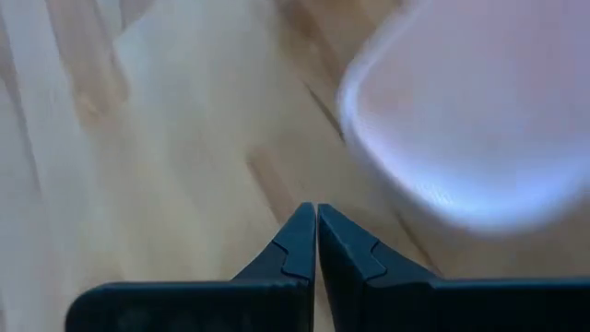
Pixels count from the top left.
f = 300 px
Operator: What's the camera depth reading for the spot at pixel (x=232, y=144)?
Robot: 149 millimeters
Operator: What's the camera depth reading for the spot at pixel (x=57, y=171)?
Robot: 191 millimeters
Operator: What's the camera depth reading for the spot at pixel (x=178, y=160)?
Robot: 159 millimeters
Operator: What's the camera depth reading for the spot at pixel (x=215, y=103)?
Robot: 158 millimeters
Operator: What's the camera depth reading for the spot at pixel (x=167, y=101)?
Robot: 171 millimeters
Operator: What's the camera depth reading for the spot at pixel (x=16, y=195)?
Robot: 197 millimeters
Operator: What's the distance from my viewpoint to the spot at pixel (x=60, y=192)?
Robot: 187 millimeters
